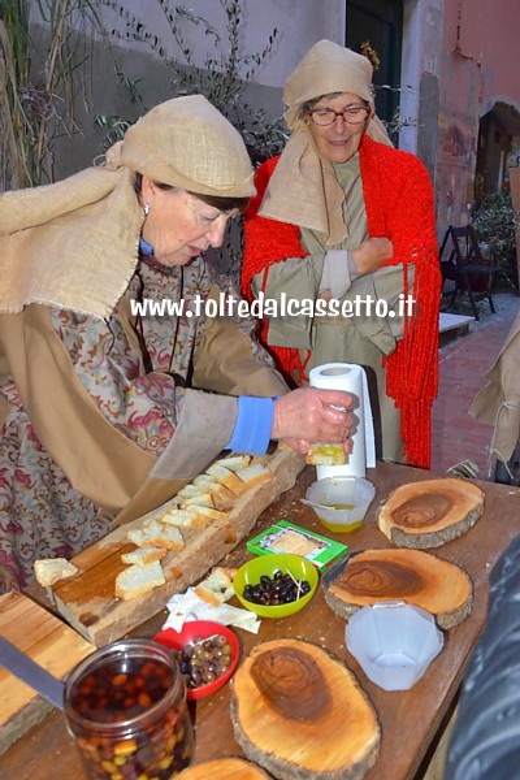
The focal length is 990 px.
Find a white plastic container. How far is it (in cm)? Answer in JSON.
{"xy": [393, 642], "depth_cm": 128.0}
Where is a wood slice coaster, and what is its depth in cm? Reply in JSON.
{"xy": [401, 584], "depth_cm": 138.1}
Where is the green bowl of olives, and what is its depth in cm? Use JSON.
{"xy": [276, 584], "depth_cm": 140.2}
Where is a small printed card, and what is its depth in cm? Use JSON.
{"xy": [298, 544], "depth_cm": 150.7}
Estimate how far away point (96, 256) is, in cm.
151.8
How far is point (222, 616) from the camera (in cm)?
135.2
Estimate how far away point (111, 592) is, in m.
1.369
